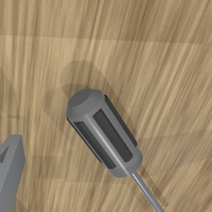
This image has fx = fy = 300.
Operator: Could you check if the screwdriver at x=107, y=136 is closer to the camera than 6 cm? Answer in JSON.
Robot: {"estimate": false}
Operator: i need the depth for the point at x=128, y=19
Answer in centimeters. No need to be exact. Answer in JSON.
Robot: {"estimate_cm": 10}
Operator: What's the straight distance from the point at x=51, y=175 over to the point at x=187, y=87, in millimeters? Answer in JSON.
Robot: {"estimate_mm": 78}
